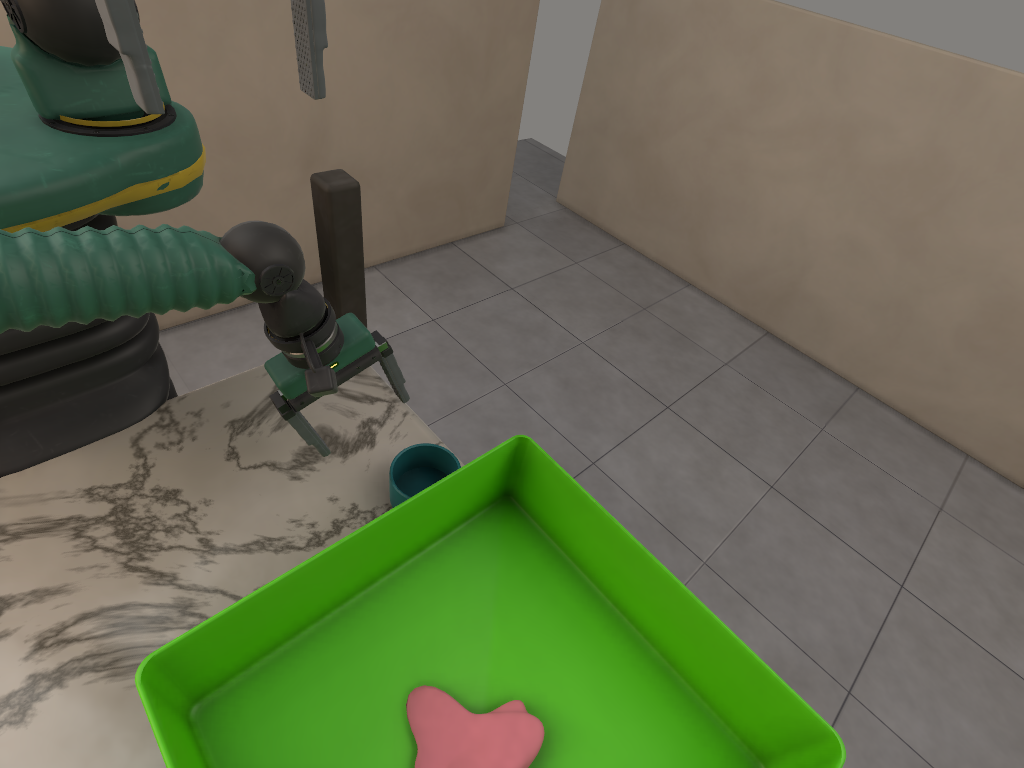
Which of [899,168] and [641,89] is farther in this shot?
[641,89]

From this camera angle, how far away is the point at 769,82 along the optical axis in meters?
2.297

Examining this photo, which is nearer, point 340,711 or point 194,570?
point 340,711

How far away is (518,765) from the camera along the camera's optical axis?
0.499 m

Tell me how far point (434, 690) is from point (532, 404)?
158.8 centimetres

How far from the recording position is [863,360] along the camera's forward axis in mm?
2468

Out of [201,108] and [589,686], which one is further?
[201,108]

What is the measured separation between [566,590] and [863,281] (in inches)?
93.36

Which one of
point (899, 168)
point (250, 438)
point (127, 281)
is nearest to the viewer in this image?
point (127, 281)

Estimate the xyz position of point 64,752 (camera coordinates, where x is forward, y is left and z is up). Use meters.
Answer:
(0.481, 0.415, -0.342)

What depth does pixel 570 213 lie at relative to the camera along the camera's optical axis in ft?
11.114

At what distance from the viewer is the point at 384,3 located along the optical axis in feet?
6.240

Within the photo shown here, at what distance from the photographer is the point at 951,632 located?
5.525 feet

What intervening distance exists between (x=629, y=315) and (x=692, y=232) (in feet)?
2.098

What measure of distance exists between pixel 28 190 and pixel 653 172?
286.1 centimetres

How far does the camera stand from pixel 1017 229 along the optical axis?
1907mm

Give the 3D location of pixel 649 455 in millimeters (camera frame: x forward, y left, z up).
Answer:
(2017, -535, -278)

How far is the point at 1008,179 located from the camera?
187.3 cm

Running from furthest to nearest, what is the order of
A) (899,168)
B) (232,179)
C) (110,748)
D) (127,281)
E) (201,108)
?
(899,168), (232,179), (201,108), (110,748), (127,281)

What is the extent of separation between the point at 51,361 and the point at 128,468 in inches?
6.56

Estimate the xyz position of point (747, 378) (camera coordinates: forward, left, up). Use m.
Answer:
(2.454, -1.114, 0.026)

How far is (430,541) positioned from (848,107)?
2.474 m

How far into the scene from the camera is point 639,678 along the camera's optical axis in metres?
0.601
